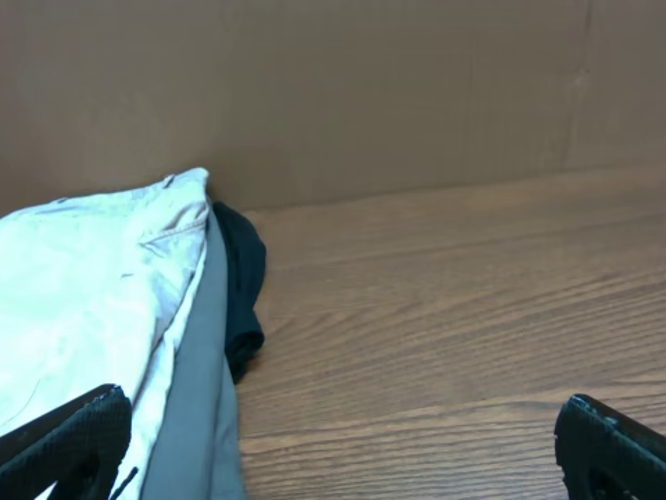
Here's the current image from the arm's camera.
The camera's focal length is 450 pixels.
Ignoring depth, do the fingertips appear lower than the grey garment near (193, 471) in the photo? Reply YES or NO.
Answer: NO
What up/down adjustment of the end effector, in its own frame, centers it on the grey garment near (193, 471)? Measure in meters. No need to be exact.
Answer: down by 0.14 m
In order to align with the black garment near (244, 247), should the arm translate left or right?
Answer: left
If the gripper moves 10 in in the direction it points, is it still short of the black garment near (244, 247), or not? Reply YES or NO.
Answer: YES
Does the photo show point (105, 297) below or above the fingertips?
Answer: above
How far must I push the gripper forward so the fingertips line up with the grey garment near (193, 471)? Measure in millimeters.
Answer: approximately 95 mm
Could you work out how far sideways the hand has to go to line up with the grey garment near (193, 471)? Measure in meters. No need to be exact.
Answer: left by 0.08 m
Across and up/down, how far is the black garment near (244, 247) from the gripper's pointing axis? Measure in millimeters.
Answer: left by 107 mm / down by 129 mm
